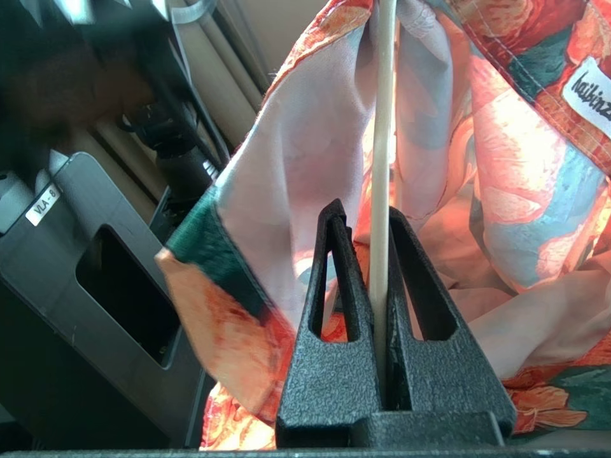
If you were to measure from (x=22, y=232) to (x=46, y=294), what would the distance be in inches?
1.79

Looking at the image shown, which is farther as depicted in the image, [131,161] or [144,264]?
[131,161]

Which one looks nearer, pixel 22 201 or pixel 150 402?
pixel 22 201

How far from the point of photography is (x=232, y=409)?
36.2 centimetres

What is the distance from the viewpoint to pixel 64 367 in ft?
1.061

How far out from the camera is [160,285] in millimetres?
424

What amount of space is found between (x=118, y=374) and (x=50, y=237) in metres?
0.124

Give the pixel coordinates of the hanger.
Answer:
[381,159]

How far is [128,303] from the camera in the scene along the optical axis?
414mm

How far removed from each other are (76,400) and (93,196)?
0.171 metres

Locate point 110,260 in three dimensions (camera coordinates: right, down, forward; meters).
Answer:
(-0.181, 0.029, 0.394)

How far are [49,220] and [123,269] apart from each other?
10.3cm

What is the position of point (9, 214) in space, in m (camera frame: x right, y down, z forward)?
(-0.197, -0.010, 0.286)

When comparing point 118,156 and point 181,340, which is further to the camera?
point 118,156

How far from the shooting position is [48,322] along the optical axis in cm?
29.4

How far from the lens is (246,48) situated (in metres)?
1.471

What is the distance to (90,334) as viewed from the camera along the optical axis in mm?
327

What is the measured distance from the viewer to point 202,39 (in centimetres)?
140.4
